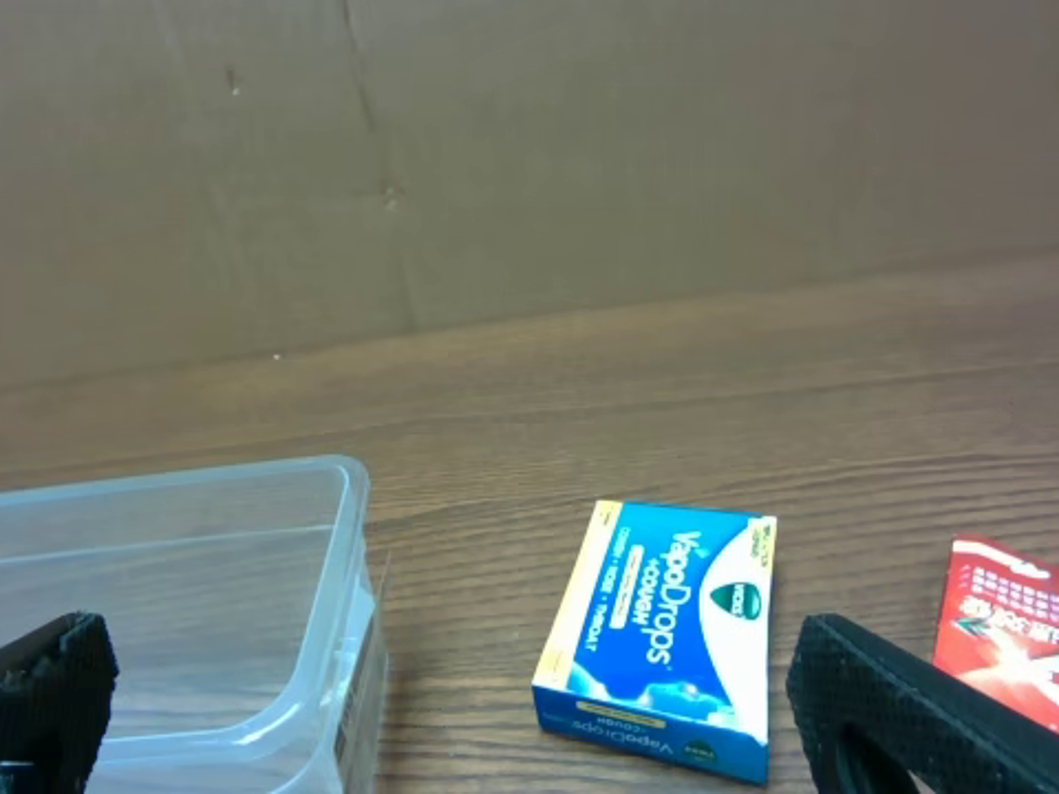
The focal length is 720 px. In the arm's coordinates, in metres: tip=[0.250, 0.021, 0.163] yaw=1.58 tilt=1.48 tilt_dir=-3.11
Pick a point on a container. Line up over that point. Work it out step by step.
Container: pixel (210, 554)
Spot straight below the gripper: below the picture
Error right in the picture ≈ -0.130 m
Error up in the picture ≈ 0.178 m
Picture right, in the arm's axes = (cos(yaw), sin(yaw)) = (cos(1.58), sin(1.58)) = (-0.009, 1.000)
Picture up, in the arm's axes = (-sin(yaw), cos(yaw)) = (-1.000, -0.009)
Move = error right × picture right + error up × picture up = -0.130 × (-0.009, 1.000) + 0.178 × (-1.000, -0.009) = (-0.177, -0.132) m
New position = tip + move = (0.250, 0.021) + (-0.177, -0.132) = (0.073, -0.111) m
Distance to move = √((-0.177)² + (-0.132)²) = 0.221 m
Already lined up (within 0.02 m)? 0.221 ≥ 0.02, so no
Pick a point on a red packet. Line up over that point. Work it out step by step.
Red packet: pixel (1044, 625)
Spot straight below the gripper: below the picture
Error right in the picture ≈ 0.185 m
Error up in the picture ≈ 0.111 m
Picture right, in the arm's axes = (cos(yaw), sin(yaw)) = (cos(1.58), sin(1.58)) = (-0.009, 1.000)
Picture up, in the arm's axes = (-sin(yaw), cos(yaw)) = (-1.000, -0.009)
Move = error right × picture right + error up × picture up = 0.185 × (-0.009, 1.000) + 0.111 × (-1.000, -0.009) = (-0.113, 0.184) m
New position = tip + move = (0.250, 0.021) + (-0.113, 0.184) = (0.137, 0.205) m
Distance to move = √((-0.113)² + 0.184²) = 0.216 m
Already lined up (within 0.02 m)? 0.216 ≥ 0.02, so no
